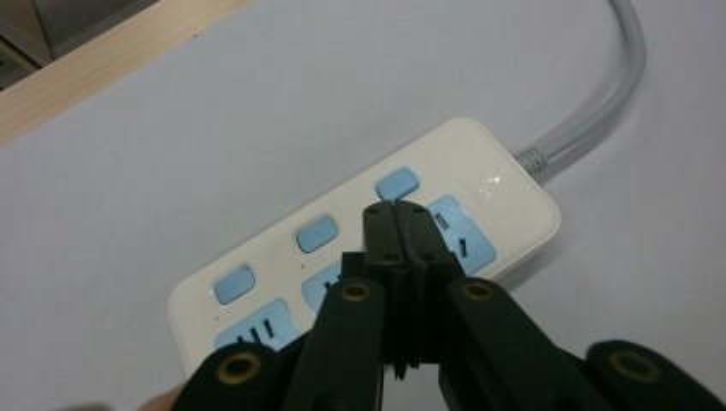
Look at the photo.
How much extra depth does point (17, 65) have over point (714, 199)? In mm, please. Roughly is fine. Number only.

1206

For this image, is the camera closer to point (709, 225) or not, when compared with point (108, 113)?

yes

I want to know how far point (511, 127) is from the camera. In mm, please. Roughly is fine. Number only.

206

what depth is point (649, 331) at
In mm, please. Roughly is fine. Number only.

157

